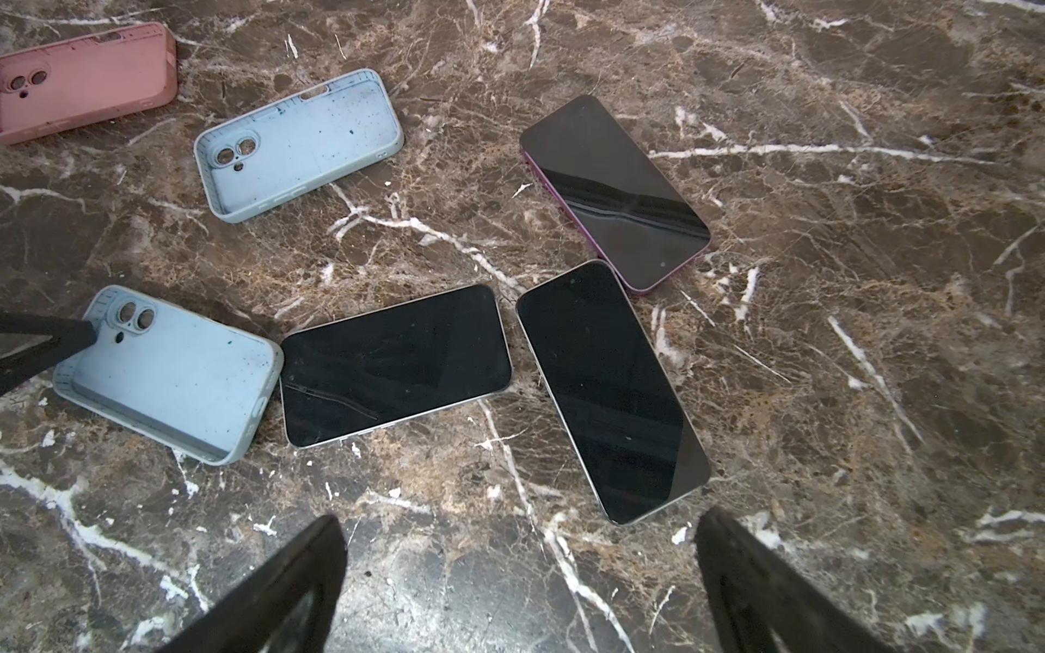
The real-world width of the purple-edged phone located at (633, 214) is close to 2.7 inches.
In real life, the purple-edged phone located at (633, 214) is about 5.7 inches long.
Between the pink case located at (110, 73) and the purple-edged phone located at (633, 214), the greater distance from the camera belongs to the pink case.
